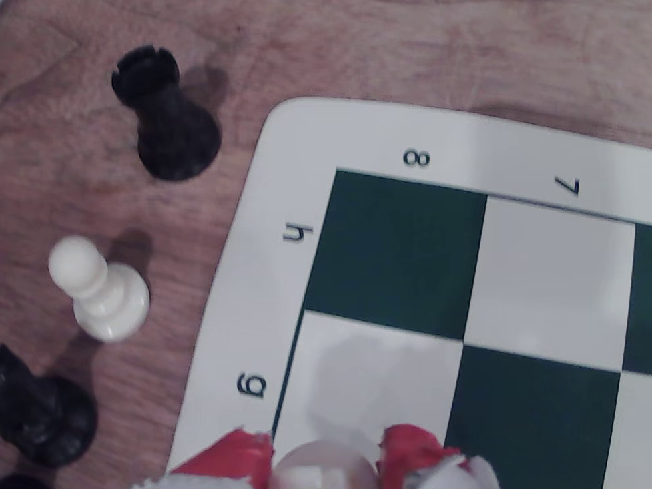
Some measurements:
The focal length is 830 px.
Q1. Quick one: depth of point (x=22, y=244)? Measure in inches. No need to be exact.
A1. 8 in

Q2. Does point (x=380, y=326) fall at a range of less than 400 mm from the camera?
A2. yes

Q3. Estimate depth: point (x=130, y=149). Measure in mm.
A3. 208 mm

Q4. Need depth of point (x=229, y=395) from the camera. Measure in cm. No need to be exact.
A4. 18 cm

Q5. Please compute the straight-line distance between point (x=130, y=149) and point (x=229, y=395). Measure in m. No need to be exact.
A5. 0.07 m

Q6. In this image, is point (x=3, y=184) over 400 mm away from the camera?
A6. no

